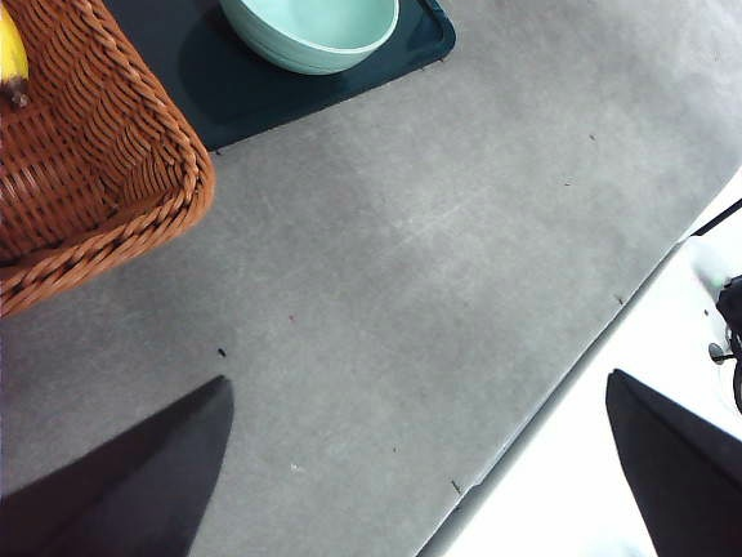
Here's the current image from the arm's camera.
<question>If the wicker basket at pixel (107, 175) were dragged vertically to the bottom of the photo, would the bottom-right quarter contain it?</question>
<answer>no</answer>
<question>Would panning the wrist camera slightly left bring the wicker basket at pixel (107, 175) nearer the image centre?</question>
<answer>yes</answer>
